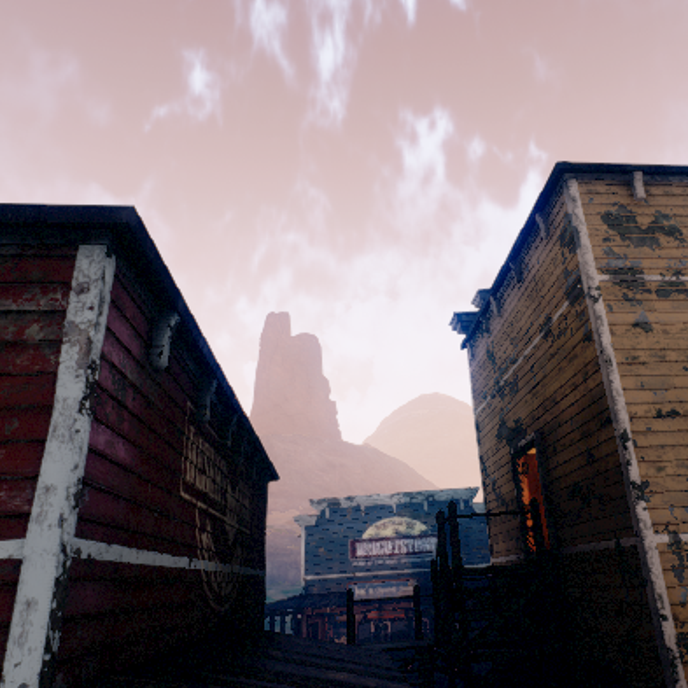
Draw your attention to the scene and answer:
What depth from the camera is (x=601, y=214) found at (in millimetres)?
9146

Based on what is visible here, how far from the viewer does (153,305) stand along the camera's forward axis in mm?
5075

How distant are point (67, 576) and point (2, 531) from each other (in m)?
0.43

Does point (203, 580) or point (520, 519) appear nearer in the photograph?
point (203, 580)

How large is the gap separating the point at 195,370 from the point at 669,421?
660 centimetres

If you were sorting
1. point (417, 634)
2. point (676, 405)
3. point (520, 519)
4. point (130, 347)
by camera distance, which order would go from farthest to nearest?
point (417, 634)
point (520, 519)
point (676, 405)
point (130, 347)

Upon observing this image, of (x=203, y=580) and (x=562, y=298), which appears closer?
(x=203, y=580)

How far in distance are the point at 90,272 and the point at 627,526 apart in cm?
735

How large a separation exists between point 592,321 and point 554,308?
1619 mm

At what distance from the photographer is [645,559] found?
7013 mm

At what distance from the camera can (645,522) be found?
7.15 metres

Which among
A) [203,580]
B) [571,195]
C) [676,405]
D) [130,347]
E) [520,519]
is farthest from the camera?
[520,519]

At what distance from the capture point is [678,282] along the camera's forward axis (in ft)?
28.3

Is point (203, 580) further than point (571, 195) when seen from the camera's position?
No

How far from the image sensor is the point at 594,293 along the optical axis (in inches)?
335

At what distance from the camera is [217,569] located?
24.9 ft

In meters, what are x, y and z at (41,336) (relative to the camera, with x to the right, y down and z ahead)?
(-1.91, -0.04, 3.84)

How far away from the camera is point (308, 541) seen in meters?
30.0

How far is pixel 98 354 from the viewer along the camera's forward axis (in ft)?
12.9

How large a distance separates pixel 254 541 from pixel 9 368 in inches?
326

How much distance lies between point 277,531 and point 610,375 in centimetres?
7234

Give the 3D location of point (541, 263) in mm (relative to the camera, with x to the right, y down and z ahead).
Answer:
(3918, -1581, 10631)

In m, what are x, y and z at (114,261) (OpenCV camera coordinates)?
(-1.61, -0.59, 4.22)
